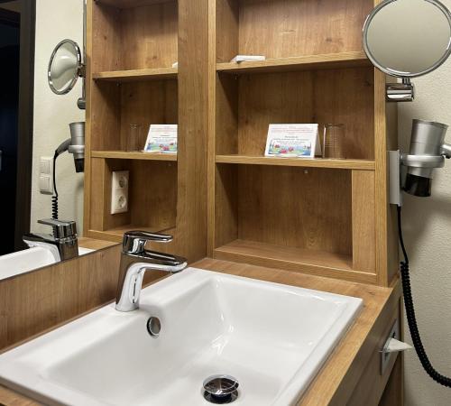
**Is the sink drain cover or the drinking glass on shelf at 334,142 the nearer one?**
The sink drain cover.

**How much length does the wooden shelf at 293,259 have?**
About 0.43 m.

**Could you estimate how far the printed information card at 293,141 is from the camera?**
About 1.68 m.

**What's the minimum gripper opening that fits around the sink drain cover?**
About 0.07 m.

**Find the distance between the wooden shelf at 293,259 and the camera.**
About 1.67 m.

